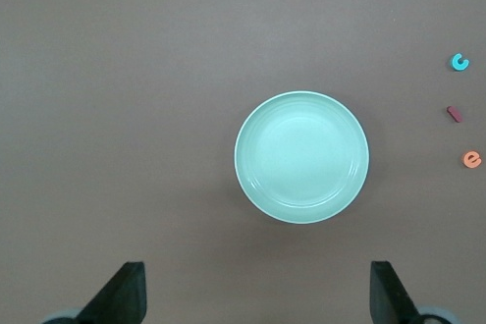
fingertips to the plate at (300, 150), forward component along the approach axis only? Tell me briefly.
41.4cm from the fingertips.
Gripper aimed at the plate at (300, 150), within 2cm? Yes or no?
no
